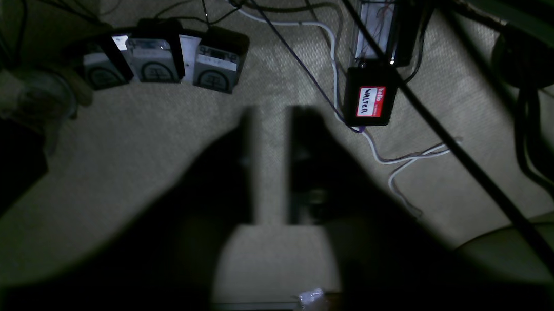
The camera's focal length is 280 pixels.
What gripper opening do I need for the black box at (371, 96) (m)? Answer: 0.102 meters
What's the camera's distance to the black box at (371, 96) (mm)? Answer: 577 millimeters
